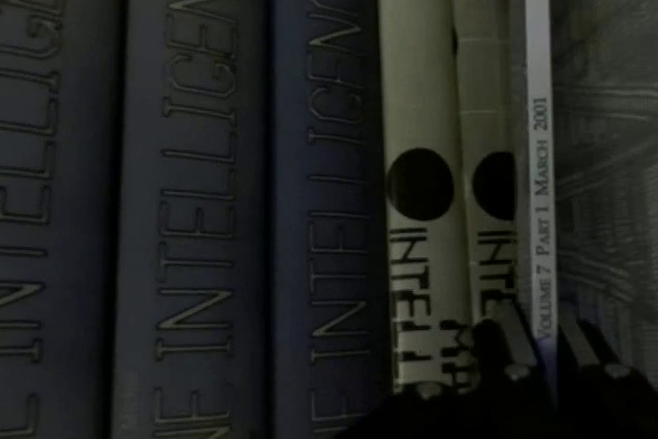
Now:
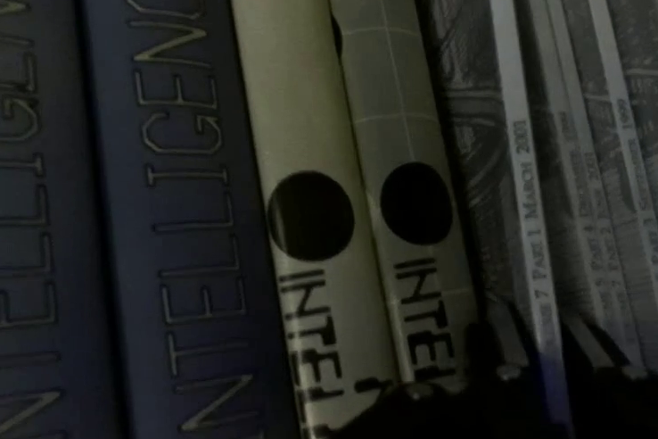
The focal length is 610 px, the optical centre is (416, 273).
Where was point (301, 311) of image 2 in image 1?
[405, 259]
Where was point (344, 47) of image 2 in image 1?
[459, 52]
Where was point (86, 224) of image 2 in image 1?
[259, 166]
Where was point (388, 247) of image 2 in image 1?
[474, 217]
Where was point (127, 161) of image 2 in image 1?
[293, 122]
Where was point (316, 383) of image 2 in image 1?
[409, 317]
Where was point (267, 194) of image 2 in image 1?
[389, 161]
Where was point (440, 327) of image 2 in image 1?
[508, 288]
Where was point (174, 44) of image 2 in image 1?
[335, 34]
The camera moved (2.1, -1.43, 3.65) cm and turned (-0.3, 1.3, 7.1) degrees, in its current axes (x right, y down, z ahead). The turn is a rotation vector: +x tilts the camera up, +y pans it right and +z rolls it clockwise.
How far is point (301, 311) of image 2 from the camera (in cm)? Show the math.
In image 1: (405, 259)
Lens distortion: small
Corrected for the turn = (405, 259) rotated by (0.3, -1.3, -7.1) degrees = (389, 258)
Shift in x = 389 - 301 = 88 px
Pixels from centre = 389 - 416 = -27 px
Depth = (focal length · move right - pixels from centre · move ahead) / shift = (610 · 2.1 - (-27) · 3.65) / 88 = (1281 - (-98.55)) / 88 = 1379.55 / 88 = 15.7 cm
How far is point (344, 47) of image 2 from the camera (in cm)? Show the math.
In image 1: (459, 52)
Lens distortion: small
Corrected for the turn = (459, 52) rotated by (0.3, -1.3, -7.1) degrees = (417, 46)
Shift in x = 417 - 344 = 73 px
Pixels from centre = 417 - 416 = 1 px
Depth = (focal length · move right - pixels from centre · move ahead) / shift = (610 · 2.1 - 1 · 3.65) / 73 = (1281 - 3.65) / 73 = 1277.35 / 73 = 17.5 cm
